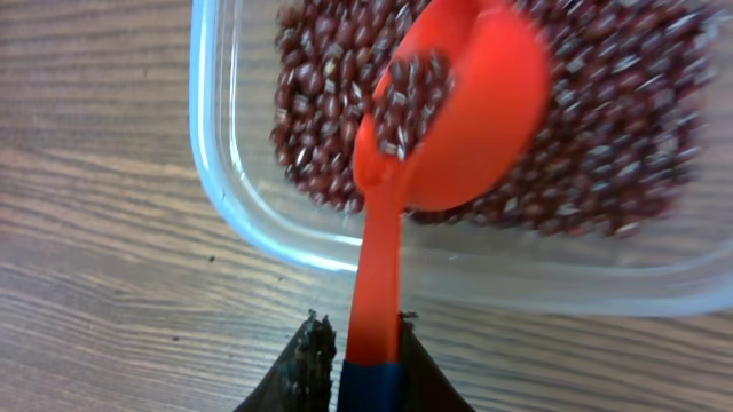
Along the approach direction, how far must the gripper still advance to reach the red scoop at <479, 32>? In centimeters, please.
5.9 centimeters.
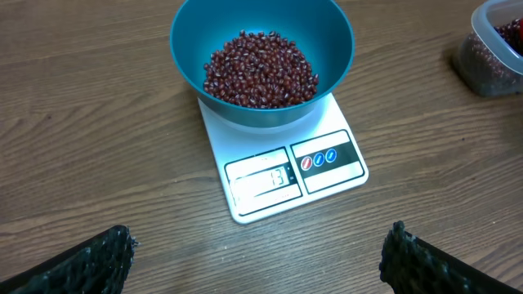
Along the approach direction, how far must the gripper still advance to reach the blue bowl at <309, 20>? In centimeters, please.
25.2 centimeters.
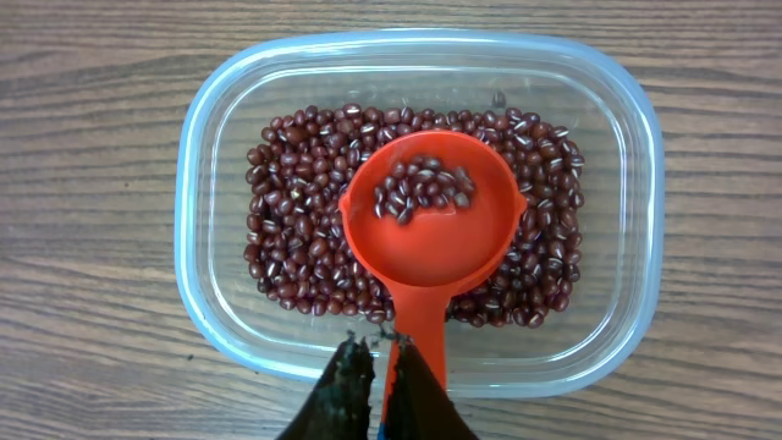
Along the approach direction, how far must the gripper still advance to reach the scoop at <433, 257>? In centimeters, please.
5.9 centimeters.
